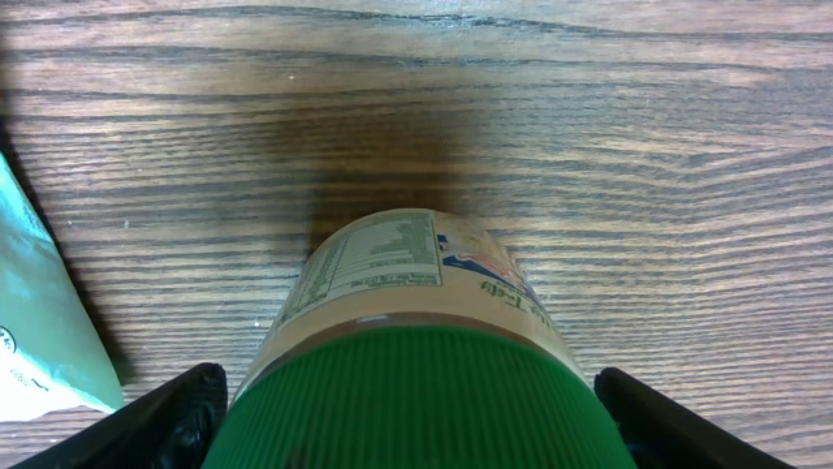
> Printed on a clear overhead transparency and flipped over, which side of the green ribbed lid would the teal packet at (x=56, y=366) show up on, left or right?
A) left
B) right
B) right
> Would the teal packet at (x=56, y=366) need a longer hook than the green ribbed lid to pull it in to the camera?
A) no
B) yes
B) yes
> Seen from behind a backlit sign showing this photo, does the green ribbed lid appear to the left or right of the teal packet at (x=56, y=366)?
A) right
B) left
B) left
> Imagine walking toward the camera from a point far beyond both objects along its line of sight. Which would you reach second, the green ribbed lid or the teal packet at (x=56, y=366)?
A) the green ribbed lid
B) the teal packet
A) the green ribbed lid
